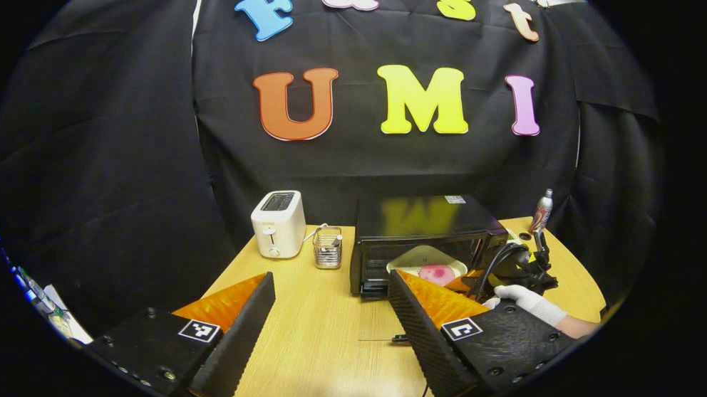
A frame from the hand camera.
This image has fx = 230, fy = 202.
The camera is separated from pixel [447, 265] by 0.484 m.
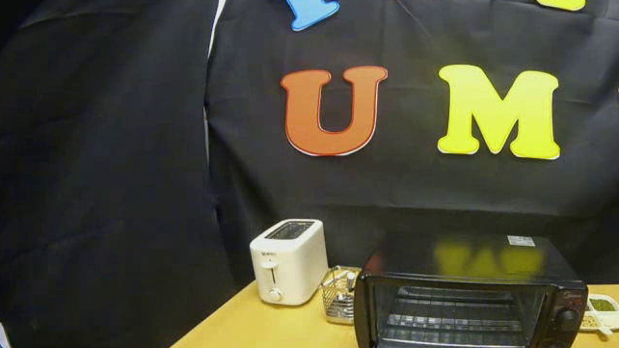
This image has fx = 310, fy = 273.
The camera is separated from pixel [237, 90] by 0.951 m.
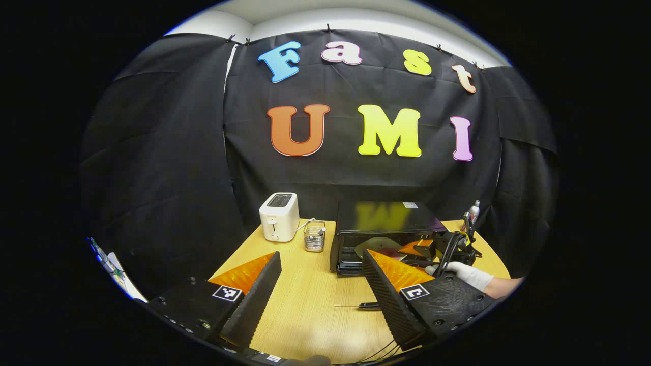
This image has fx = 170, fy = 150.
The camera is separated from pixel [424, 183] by 0.749 m.
